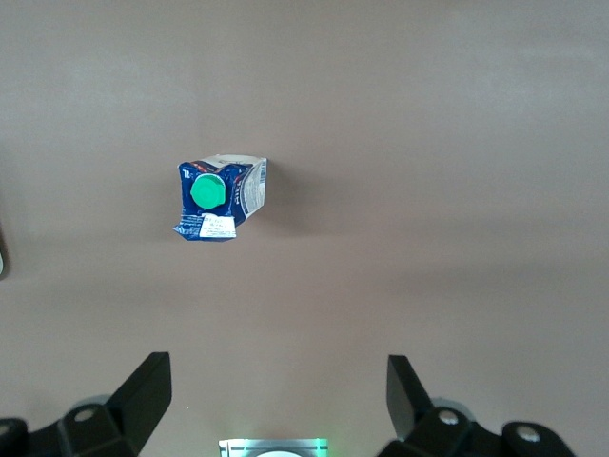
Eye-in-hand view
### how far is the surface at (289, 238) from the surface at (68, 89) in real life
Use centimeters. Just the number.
38.3

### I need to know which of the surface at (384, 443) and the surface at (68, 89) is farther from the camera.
surface at (384, 443)

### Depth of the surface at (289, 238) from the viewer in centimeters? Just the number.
57.1

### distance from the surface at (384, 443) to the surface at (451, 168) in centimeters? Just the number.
49.9

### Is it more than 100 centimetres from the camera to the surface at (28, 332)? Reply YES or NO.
NO

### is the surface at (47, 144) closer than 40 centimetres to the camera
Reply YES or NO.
NO

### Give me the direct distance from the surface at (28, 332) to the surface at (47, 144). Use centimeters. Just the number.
32.2

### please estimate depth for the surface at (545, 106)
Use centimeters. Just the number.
51.9

